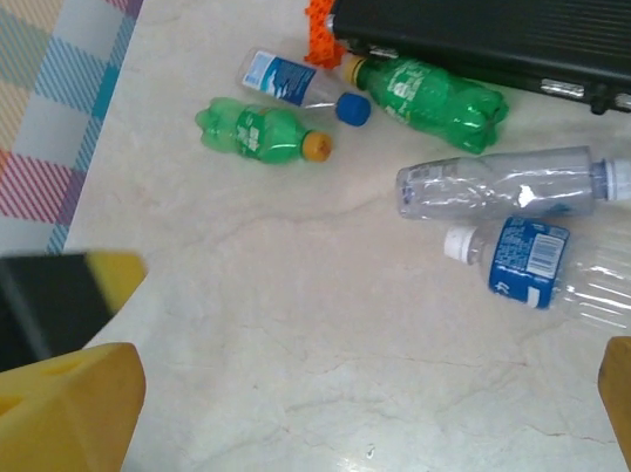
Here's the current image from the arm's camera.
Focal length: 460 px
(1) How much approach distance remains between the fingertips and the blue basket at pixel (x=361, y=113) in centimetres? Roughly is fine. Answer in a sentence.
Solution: I can't see the blue basket here.
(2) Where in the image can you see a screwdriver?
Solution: The camera can't see the screwdriver from here.
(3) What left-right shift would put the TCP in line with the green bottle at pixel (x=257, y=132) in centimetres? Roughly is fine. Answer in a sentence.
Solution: The left/right displacement of the green bottle at pixel (x=257, y=132) relative to the tool tip is 11 centimetres left.
